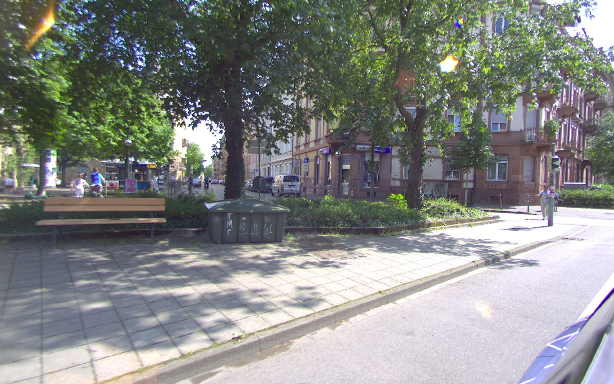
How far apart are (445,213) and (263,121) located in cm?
714

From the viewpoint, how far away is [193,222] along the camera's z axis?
24.6 feet

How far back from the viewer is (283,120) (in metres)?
11.2

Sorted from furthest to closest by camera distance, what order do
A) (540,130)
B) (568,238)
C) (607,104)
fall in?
(607,104), (540,130), (568,238)

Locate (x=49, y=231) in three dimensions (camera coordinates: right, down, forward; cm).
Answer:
(-486, 79, 608)

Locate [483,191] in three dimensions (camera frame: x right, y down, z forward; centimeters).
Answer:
(1422, 25, 2504)

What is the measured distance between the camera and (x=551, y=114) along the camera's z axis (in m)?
25.7

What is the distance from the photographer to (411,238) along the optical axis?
8.03m

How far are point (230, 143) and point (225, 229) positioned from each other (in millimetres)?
4926

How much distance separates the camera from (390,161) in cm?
2648

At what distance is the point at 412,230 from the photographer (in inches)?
360

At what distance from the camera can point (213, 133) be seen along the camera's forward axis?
10.9 m

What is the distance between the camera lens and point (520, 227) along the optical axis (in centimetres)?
1202

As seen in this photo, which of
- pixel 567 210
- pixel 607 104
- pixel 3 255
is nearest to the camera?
pixel 3 255

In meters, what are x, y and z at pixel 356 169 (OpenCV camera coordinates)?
(4.45, -1.49, 26.30)

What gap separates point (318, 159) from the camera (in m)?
32.6

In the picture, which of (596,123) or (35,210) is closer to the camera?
(35,210)

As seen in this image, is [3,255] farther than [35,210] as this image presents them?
No

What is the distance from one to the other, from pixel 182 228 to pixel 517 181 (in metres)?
25.4

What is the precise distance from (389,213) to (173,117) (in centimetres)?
679

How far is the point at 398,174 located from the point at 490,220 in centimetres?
1409

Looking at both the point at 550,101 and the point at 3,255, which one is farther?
the point at 550,101

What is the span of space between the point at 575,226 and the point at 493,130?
1431 centimetres
